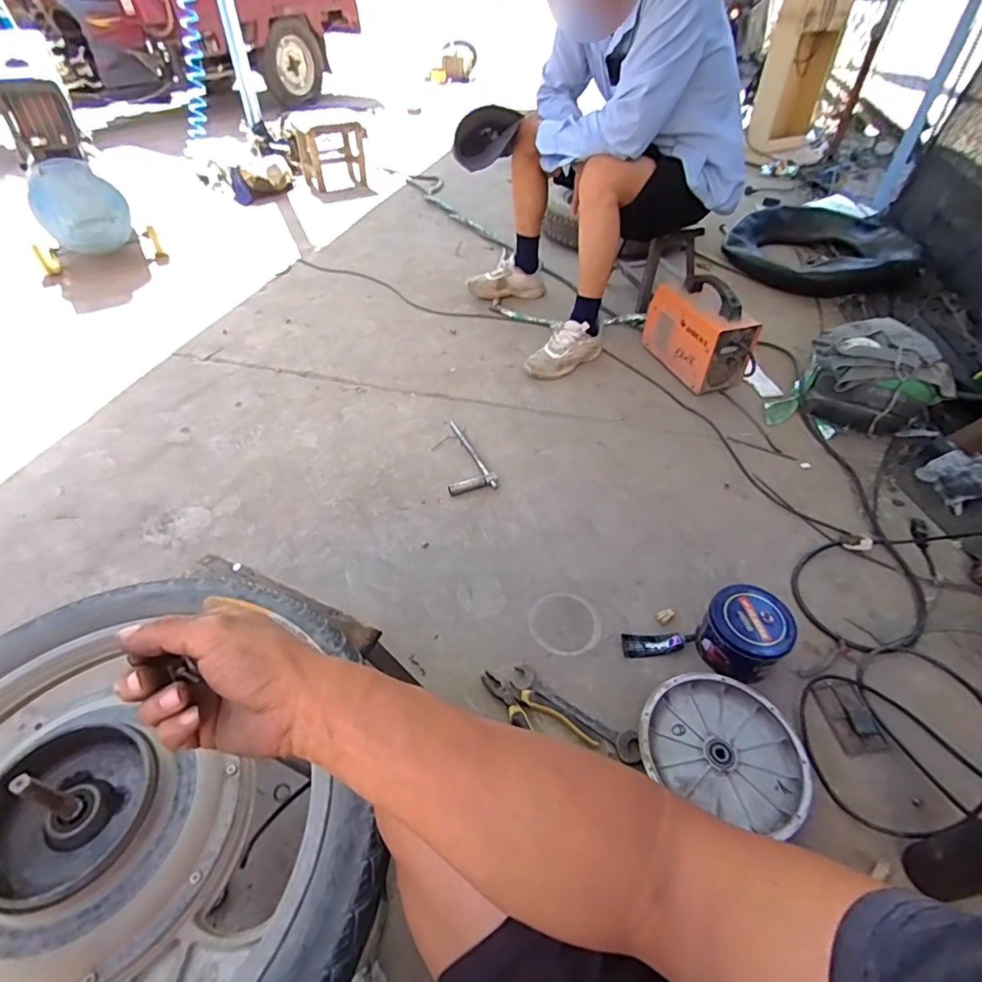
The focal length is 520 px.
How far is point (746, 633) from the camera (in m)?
0.777
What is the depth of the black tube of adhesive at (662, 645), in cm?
86.5
